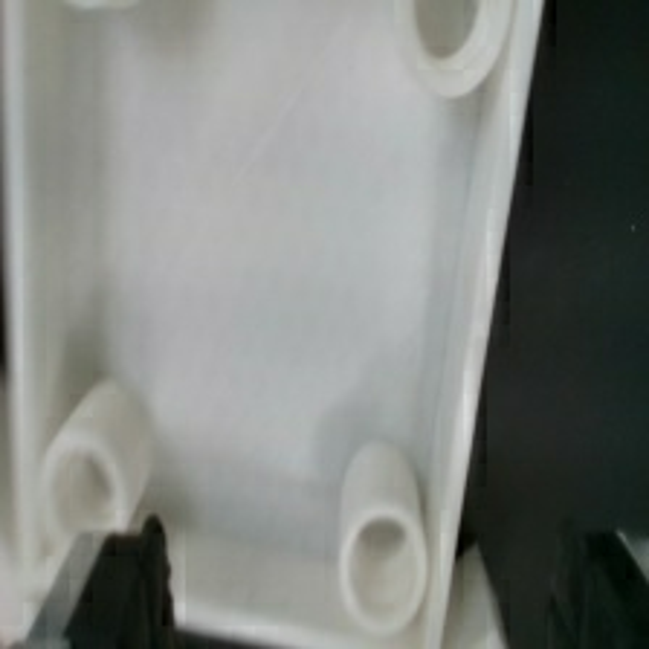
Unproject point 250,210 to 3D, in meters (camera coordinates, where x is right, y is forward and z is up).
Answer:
(-0.030, 0.176, 0.024)

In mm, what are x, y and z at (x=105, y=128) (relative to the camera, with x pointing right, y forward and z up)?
(-83, 170, 40)

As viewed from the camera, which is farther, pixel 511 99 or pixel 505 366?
pixel 505 366

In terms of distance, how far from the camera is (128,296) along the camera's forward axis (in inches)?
7.23

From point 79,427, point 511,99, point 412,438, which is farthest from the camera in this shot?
point 412,438

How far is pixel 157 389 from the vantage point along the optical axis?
7.65 inches

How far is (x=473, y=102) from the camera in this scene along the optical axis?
0.544 feet

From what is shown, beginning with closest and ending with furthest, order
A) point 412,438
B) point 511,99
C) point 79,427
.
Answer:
point 511,99 < point 79,427 < point 412,438

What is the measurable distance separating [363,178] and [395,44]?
0.029m

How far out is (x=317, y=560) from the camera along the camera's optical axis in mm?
192

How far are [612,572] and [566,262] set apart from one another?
125 mm

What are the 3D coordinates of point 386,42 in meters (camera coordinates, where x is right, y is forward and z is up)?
(0.020, 0.163, 0.055)

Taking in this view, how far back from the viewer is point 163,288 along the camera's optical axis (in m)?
0.184

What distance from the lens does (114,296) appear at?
7.20 inches

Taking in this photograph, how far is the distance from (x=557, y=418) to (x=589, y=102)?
0.237 ft

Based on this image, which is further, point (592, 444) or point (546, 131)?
point (592, 444)

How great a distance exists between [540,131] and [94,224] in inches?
6.69

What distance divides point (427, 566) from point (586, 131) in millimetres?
108

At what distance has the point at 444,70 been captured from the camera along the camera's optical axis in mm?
144

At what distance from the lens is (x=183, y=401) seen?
0.642ft

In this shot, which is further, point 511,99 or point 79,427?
point 79,427

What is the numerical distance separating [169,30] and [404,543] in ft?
0.456

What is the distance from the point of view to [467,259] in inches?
6.49
